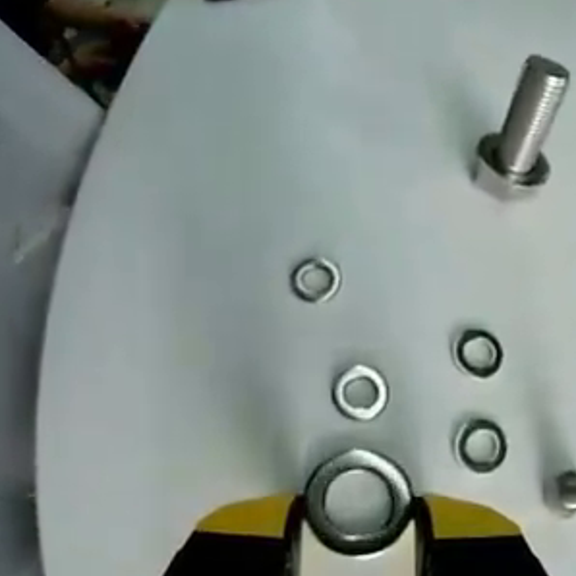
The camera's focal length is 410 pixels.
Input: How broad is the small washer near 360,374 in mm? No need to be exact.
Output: 18
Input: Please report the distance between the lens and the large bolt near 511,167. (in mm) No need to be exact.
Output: 157
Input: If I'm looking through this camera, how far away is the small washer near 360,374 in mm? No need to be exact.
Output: 140
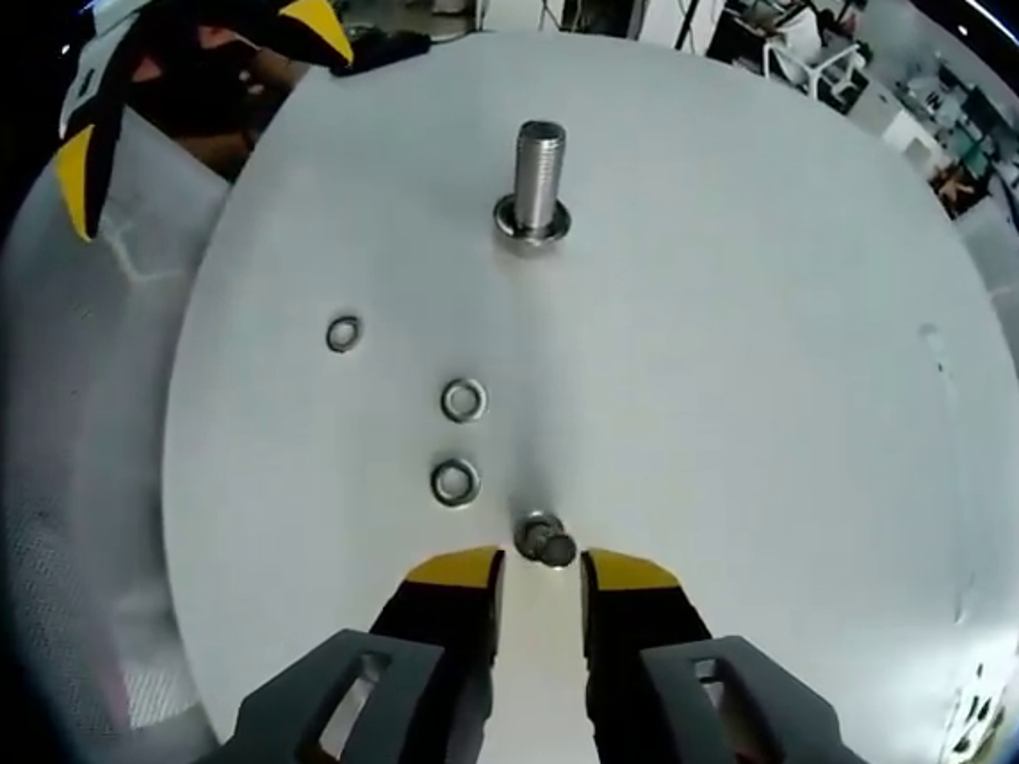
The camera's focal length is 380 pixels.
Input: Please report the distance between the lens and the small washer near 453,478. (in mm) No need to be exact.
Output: 142
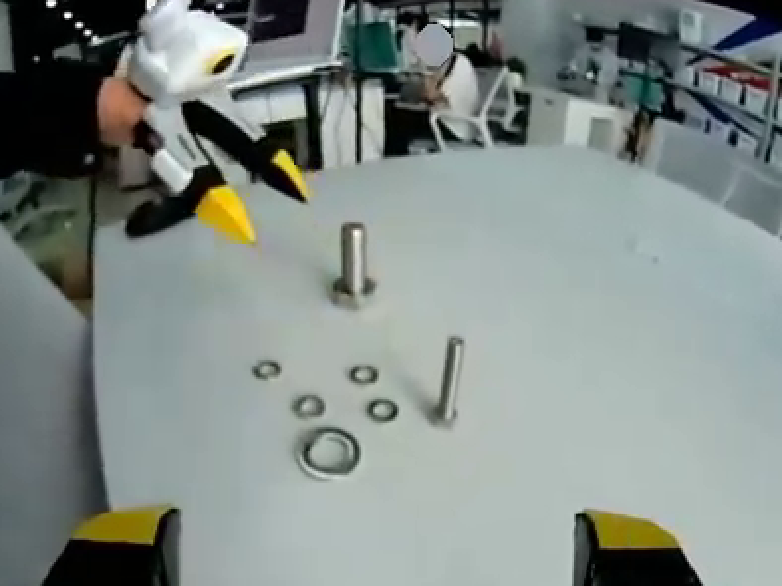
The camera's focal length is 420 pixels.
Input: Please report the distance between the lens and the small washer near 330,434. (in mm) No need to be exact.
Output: 238
